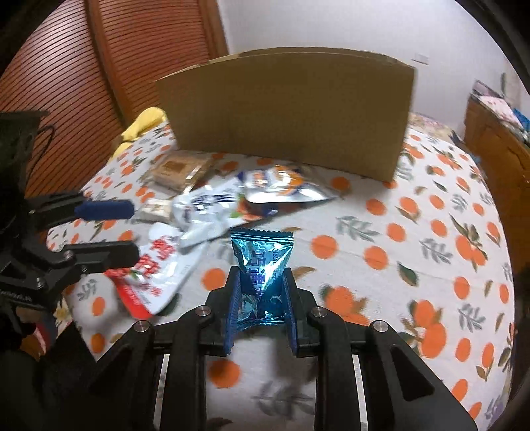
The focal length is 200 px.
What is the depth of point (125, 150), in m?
0.369
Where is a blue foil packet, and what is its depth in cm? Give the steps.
Location: (262, 253)
Edge pixels: (261, 230), (267, 325)
Span in the image = √((267 − 261)² + (325 − 230)²) = 95 px
Actual span ≈ 5.6 cm
Distance = focal length × actual span / span in the image = 200 × 5.6 / 95 = 11.8 cm
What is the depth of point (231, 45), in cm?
160.7
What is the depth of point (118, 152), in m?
0.505
